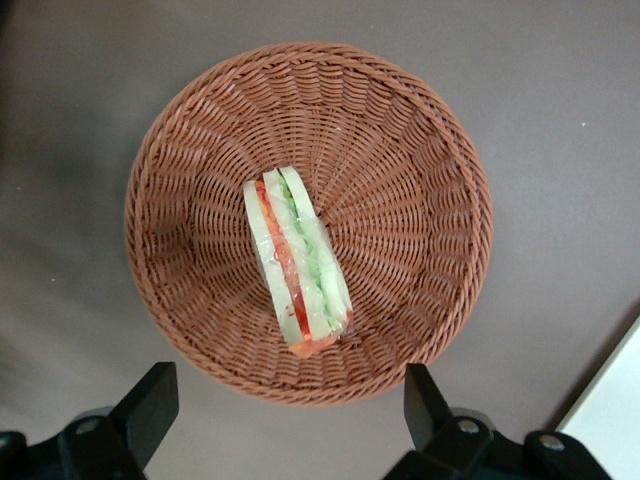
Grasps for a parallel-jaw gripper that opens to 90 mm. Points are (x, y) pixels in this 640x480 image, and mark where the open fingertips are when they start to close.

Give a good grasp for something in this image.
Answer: [[270, 309], [345, 271]]

